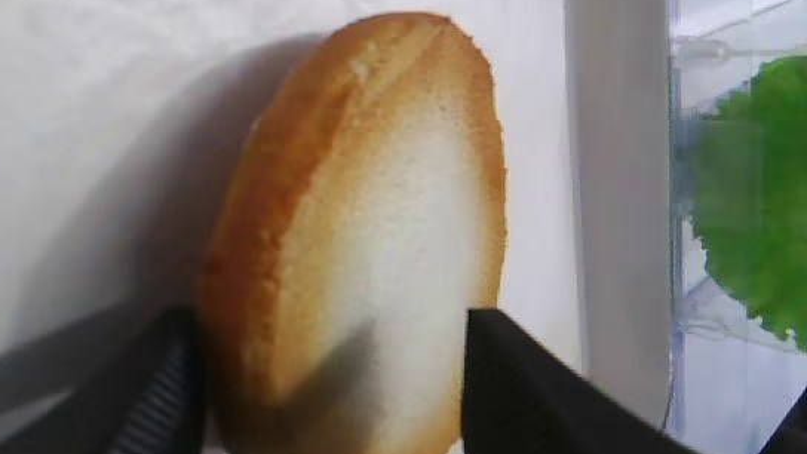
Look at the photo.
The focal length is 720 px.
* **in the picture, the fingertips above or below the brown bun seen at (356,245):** below
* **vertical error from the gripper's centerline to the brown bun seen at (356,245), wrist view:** 0.017 m up
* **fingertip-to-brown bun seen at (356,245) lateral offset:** 0.003 m to the right
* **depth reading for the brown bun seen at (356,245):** 0.123 m
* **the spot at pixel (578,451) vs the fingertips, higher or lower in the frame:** lower
